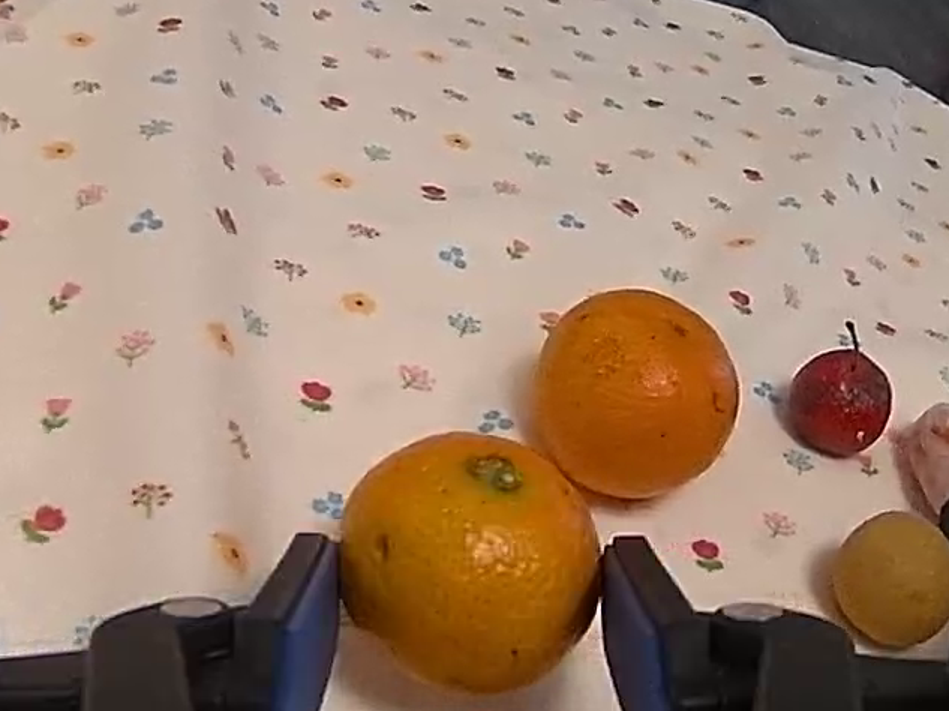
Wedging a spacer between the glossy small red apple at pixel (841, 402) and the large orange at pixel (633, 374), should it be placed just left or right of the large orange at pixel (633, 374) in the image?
Right.
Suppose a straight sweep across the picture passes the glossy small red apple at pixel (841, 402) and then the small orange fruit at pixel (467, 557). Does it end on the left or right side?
Left.
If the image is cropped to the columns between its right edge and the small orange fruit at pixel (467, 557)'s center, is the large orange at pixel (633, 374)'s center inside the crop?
Yes.
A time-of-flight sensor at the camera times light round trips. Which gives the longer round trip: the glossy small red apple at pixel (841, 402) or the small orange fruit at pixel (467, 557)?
The glossy small red apple.
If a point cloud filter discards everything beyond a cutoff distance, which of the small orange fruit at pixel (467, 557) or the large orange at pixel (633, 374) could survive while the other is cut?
The small orange fruit.
